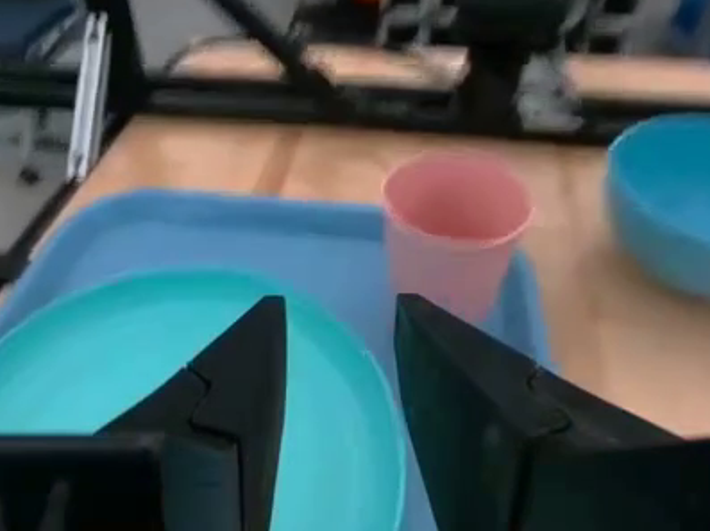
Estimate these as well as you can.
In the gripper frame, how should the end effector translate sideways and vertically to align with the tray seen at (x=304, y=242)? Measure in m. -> 0.005 right, 0.121 down
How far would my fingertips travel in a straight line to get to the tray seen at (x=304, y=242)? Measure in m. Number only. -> 0.343
